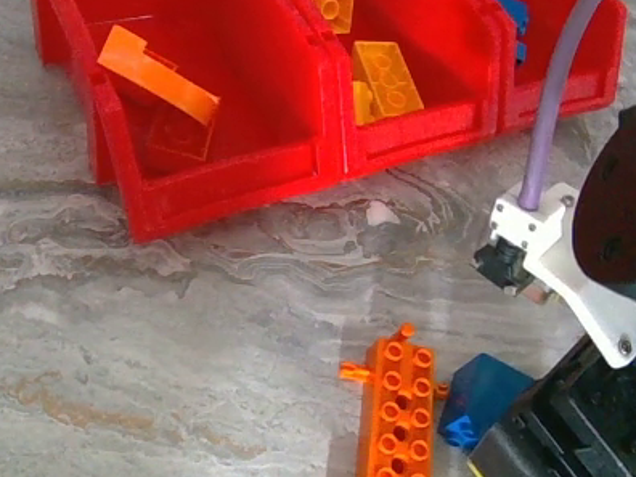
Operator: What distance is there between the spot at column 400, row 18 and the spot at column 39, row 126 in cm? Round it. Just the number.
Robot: 25
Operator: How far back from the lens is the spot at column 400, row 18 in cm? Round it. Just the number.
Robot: 44
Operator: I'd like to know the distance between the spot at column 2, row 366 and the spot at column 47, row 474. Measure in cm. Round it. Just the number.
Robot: 5
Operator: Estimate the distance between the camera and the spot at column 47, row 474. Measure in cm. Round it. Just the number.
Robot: 26
